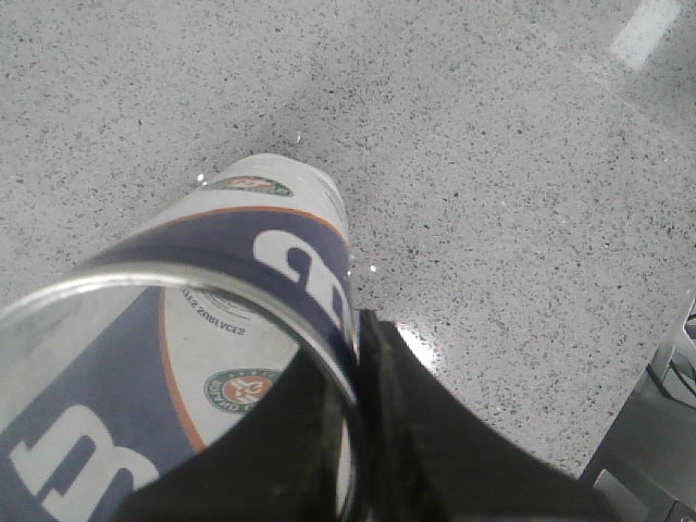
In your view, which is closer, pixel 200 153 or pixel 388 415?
pixel 388 415

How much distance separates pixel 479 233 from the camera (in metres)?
0.304

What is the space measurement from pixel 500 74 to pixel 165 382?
0.265 metres

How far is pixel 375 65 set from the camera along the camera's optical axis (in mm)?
315

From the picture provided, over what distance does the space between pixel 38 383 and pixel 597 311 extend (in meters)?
0.279

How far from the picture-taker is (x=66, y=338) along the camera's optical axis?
12.3 cm

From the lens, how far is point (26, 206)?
0.279 metres

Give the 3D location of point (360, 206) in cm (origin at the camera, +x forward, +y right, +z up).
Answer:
(29.9, 0.7, 1.9)

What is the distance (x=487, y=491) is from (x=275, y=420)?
32 millimetres

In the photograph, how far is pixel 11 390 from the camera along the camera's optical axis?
0.110 m

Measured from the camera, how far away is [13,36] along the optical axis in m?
0.294

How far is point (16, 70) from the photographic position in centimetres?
29.1

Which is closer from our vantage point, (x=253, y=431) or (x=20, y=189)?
(x=253, y=431)

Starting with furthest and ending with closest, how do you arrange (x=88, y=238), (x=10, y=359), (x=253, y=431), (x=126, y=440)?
(x=88, y=238), (x=126, y=440), (x=10, y=359), (x=253, y=431)

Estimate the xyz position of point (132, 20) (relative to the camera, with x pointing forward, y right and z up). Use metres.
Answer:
(0.303, -0.121, 0.123)

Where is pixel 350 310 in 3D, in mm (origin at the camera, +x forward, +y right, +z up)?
(133, 1, -18)

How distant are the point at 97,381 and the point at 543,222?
0.826ft

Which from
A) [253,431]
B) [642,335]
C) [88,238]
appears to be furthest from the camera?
[642,335]

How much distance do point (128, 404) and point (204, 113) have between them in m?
0.197

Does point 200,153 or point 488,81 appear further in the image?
point 488,81

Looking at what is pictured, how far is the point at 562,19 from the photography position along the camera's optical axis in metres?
0.337

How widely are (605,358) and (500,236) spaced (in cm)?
8.8

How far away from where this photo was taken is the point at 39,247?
276mm
